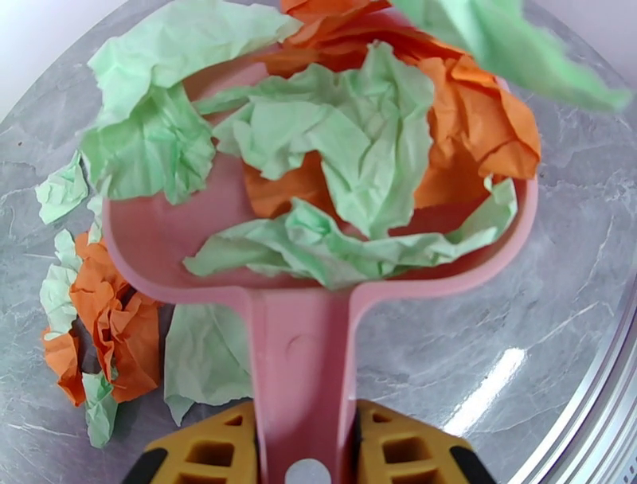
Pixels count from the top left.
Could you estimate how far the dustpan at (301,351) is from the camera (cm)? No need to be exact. ~8 centimetres
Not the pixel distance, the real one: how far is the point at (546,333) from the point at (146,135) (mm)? ~242 millimetres
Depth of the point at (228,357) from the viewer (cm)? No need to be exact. ~19 centimetres
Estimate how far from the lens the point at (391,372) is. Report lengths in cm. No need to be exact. ~18 centimetres
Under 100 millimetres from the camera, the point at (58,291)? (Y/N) N
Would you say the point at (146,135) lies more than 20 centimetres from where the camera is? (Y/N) N
